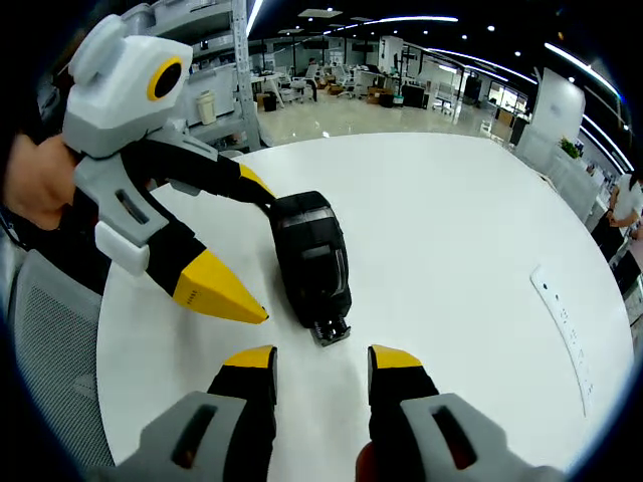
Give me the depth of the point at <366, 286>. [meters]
About 0.194 meters
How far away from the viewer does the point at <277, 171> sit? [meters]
About 0.330 meters
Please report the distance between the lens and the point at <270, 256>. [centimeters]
About 21.7 centimeters
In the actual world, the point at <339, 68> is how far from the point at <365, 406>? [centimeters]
About 545.4 centimeters
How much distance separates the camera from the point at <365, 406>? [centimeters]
About 12.5 centimeters
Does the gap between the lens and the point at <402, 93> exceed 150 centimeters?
Yep
